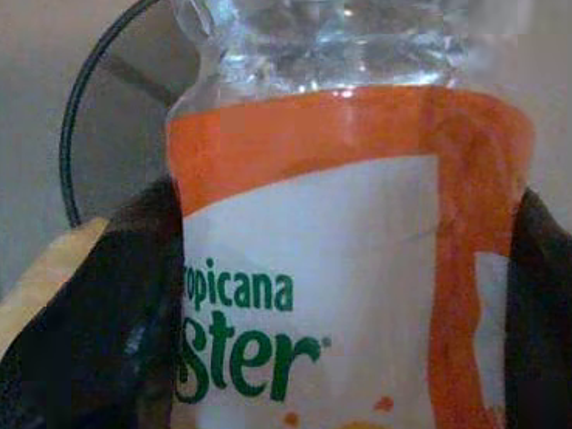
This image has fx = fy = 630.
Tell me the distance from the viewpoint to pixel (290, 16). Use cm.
8

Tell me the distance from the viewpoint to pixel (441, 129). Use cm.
7

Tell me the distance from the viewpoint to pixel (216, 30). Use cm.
8

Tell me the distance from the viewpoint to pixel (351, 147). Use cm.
7

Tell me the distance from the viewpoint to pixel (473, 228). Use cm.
7

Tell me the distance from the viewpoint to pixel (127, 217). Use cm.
8

